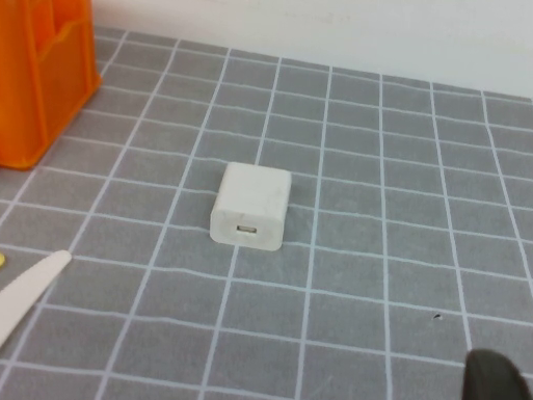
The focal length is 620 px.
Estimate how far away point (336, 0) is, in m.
0.554
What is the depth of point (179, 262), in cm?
38.7
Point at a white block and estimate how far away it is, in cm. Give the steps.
Location: (251, 207)
Edge pixels: (243, 246), (256, 165)
Span in pixels = sqrt((256 - 243)^2 + (246 - 165)^2) = 82 px
Actual span ≈ 5.6 cm
Depth = focal length * actual span / span in pixels = 620 * 5.6 / 82 = 42.3 cm
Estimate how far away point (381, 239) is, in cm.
42.4
